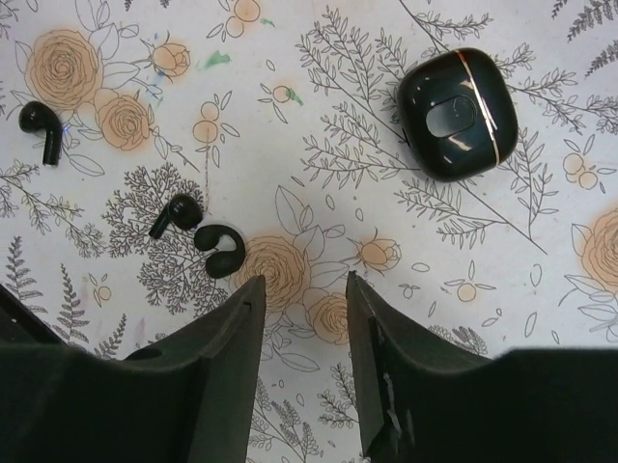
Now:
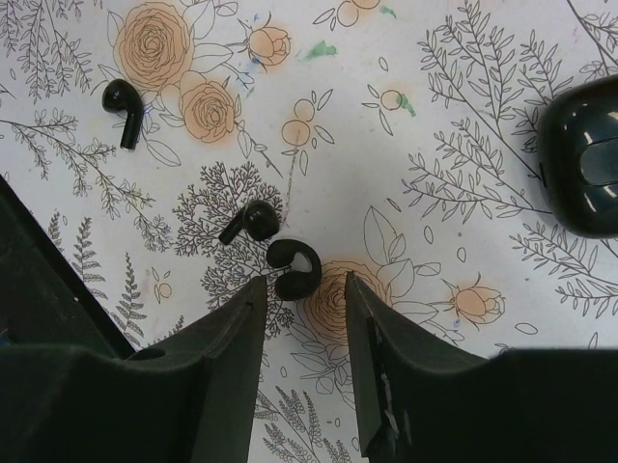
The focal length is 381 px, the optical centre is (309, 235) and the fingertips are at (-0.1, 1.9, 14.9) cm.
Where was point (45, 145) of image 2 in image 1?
out of view
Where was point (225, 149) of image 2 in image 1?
[144, 154]
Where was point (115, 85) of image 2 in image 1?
[31, 107]
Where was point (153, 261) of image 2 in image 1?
[88, 268]
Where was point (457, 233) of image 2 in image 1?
[352, 197]
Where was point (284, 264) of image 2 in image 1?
[211, 248]
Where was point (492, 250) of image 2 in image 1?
[383, 206]
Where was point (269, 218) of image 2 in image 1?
[192, 208]
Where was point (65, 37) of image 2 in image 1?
out of view
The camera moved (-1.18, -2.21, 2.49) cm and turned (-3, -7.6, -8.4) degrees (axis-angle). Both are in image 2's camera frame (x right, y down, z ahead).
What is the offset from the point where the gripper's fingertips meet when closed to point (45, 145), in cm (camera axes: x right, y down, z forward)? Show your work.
In image 1: out of view, so can't triangulate
Depth by eye: about 19.7 cm
Right of the camera: about -13.8 cm
Down from the camera: about -4.8 cm
Offset = (right, down, depth) - fingertips = (-13.8, -4.8, 19.7) - (-0.1, 1.9, 14.9) = (-13.7, -6.7, 4.8) cm
Between the fingers? no
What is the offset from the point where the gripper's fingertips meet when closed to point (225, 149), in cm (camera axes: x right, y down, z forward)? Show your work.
In image 1: (144, 154)
Lens distortion: small
Corrected for the turn = (144, 154) rotated by (3, 7.6, 8.4) degrees = (213, 118)
Parallax in y = 118 - 149 = -31 px
Pixels from centre = 118 - 235 = -117 px
Depth = (focal length * move down - pixels from centre * move ahead) / parallax = (381 * (-2.21) - (-117) * 2.49) / (-31) = (-842.01 - (-291.33)) / (-31) = -550.68 / (-31) = 17.8 cm
Right of the camera = (x - centre x) * depth / focal length = (225 - 309) * 17.8 / 381 = -3.9 cm
Down from the camera = (y - centre y) * depth / focal length = (149 - 235) * 17.8 / 381 = -4.0 cm
Offset = (right, down, depth) - fingertips = (-3.9, -4.0, 17.8) - (-0.1, 1.9, 14.9) = (-3.8, -5.9, 2.9) cm
Between the fingers? no
